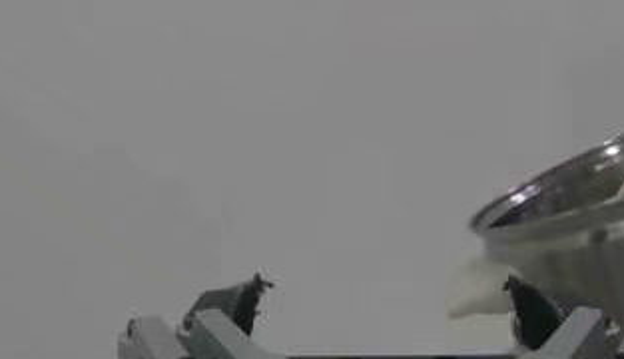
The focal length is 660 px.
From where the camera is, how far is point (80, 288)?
68.2cm

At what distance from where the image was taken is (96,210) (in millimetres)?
686

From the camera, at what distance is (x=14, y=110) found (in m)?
0.68

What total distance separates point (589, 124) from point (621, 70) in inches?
3.08

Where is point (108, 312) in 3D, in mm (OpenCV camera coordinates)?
(-204, 133, 685)

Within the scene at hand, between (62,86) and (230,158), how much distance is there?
0.18 m

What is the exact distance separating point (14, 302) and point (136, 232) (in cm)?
13.4

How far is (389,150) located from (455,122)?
82 millimetres

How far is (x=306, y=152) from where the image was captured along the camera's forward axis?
0.71 metres

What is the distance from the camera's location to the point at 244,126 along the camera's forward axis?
2.311 feet

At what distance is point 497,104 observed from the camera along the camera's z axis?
0.73m

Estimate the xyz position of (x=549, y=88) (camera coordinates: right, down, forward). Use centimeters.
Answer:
(27.5, -10.5, 73.8)

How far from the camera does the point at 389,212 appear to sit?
71.5 centimetres

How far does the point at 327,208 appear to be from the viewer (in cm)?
71.1

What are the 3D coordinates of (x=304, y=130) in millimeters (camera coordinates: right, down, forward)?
(-7, -54, 711)

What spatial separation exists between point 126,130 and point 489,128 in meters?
0.39

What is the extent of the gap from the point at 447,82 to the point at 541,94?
11.2 cm

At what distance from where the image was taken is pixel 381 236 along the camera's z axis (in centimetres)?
71.3
